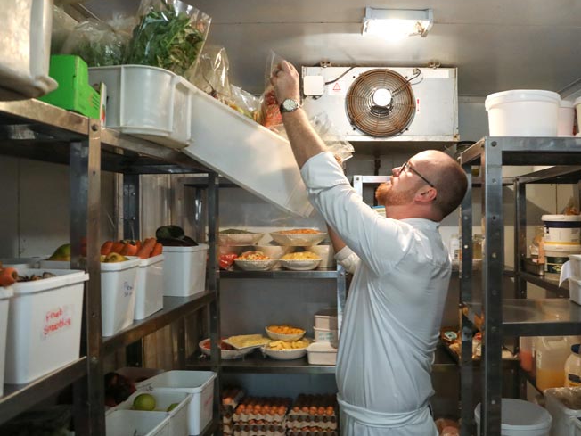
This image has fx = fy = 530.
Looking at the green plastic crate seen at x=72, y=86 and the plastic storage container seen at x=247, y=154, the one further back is the plastic storage container.
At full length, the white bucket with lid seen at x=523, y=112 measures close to 0.2 m.
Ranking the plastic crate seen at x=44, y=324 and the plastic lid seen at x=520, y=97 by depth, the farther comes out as the plastic lid.
